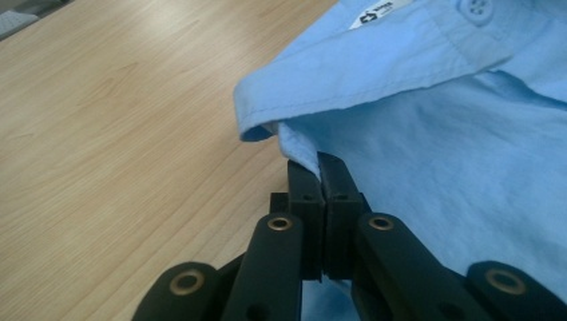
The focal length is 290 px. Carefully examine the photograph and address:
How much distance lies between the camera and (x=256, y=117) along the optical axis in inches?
4.10

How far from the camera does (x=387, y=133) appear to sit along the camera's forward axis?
173mm

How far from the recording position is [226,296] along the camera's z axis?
6.3cm

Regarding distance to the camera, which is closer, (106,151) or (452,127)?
(452,127)

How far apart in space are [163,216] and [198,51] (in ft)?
0.50

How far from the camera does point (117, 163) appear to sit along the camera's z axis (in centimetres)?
19.5

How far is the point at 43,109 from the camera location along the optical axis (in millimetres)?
242

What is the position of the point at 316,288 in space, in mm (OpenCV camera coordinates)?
(13, 50, 111)

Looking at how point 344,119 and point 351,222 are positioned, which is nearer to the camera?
point 351,222

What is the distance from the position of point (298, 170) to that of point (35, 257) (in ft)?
0.56

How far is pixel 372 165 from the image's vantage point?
6.56 inches

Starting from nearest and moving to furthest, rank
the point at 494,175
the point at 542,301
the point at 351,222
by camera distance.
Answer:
the point at 542,301
the point at 351,222
the point at 494,175

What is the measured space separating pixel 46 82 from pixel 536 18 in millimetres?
395

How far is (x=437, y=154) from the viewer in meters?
0.16

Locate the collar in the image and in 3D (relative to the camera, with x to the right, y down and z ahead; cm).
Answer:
(348,74), at (2.5, -3.3, 11.2)

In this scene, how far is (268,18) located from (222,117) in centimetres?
11.9

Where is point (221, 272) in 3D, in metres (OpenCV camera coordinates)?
(-0.014, 0.026, 0.067)

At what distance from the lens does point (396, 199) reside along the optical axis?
0.499 ft
